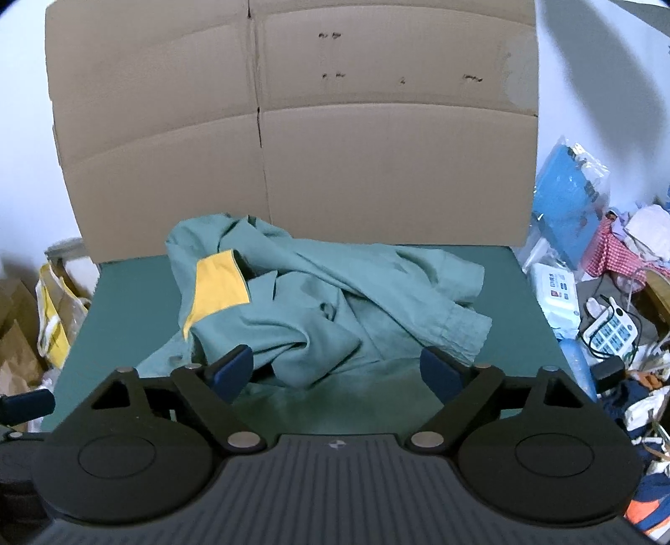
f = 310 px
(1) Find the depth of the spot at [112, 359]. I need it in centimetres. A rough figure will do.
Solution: 38 cm
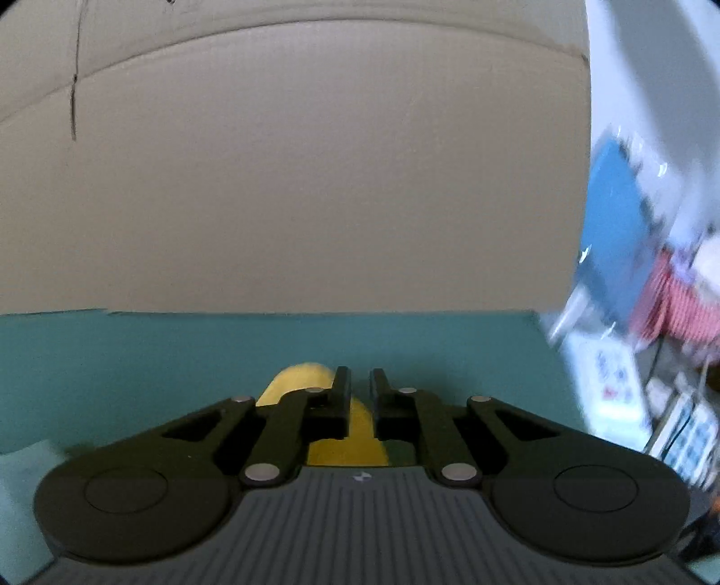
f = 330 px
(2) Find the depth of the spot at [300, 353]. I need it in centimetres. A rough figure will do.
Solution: 28 cm
